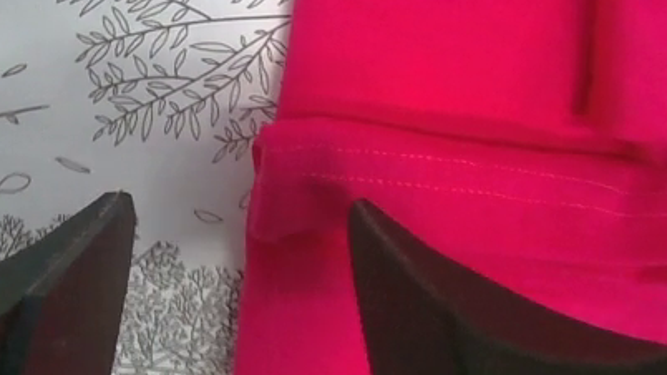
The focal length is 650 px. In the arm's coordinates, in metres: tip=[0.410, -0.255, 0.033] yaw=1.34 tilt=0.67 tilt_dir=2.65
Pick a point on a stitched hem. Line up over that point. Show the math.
Stitched hem: pixel (470, 194)
Spot straight below the gripper: (221, 187)
Gap right in the picture ≈ 0.058 m
Gap up in the picture ≈ 0.002 m
Picture right, in the arm's axes = (cos(yaw), sin(yaw)) = (cos(1.34), sin(1.34)) = (0.229, 0.973)
Picture up, in the arm's axes = (-sin(yaw), cos(yaw)) = (-0.973, 0.229)
Move = gap right * picture right + gap up * picture up = 0.058 * (0.229, 0.973) + 0.002 * (-0.973, 0.229) = (0.011, 0.057) m
Goal = tip + move = (0.410, -0.255) + (0.011, 0.057) = (0.421, -0.198) m
Distance to move = sqrt(0.011^2 + 0.057^2) = 0.058 m
Lined up already (within 0.02 m)? 0.058 >= 0.02, so no
